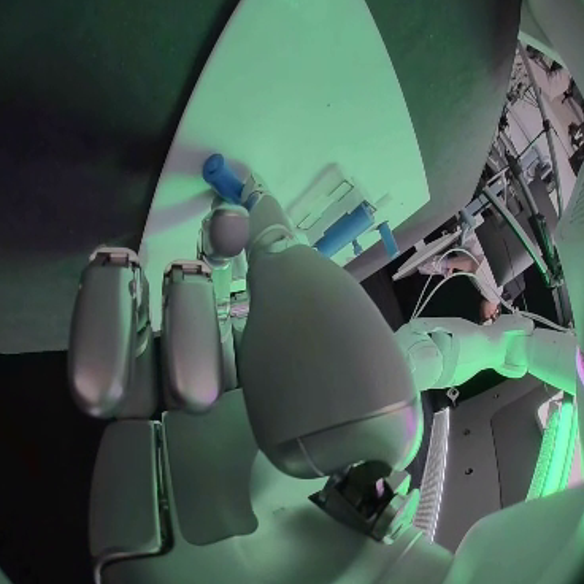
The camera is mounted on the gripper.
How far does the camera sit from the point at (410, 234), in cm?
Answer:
approx. 49.7 centimeters
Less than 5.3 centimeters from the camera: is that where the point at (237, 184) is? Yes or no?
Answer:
no
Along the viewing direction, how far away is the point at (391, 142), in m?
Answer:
approx. 0.149 meters
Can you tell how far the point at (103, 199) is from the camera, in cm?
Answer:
approx. 8.5 centimeters
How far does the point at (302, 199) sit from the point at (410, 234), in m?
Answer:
approx. 0.447 meters
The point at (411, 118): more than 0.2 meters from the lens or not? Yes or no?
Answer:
no
